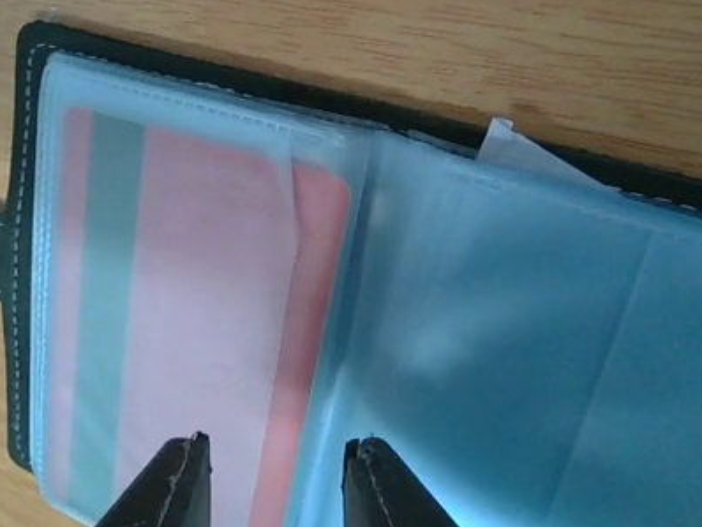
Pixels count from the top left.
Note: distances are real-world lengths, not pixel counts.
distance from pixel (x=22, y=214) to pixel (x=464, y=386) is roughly 3.6 inches
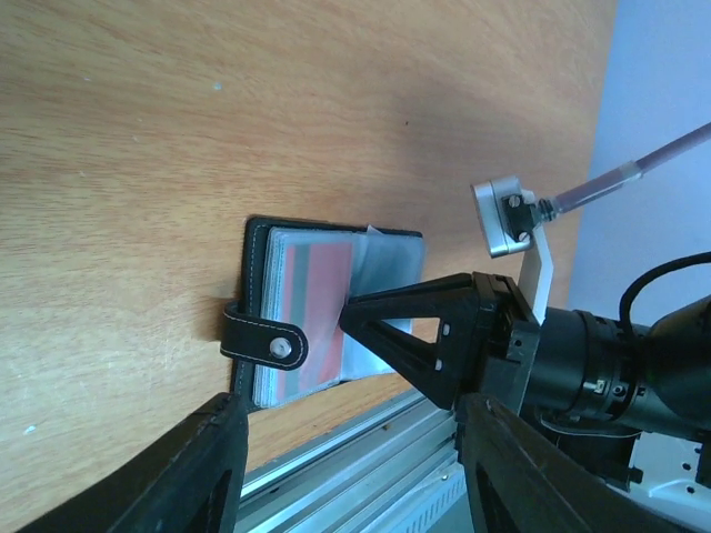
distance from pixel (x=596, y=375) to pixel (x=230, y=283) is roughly 7.5 inches
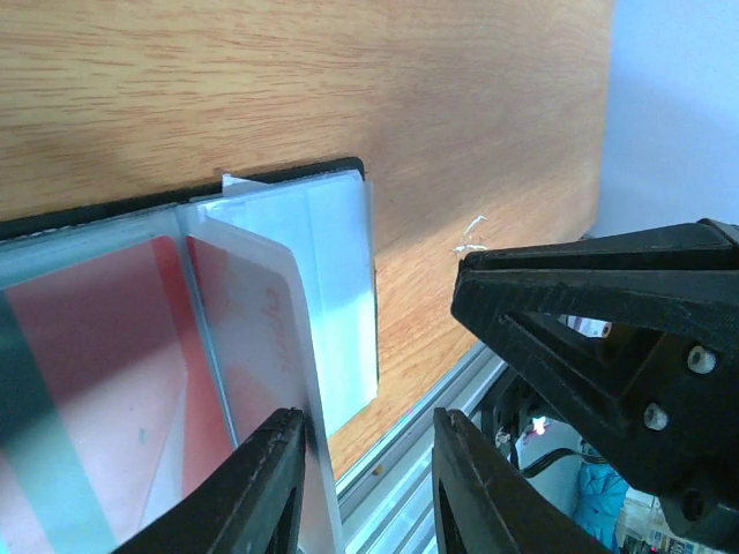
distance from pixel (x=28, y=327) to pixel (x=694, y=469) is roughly 6.5 inches
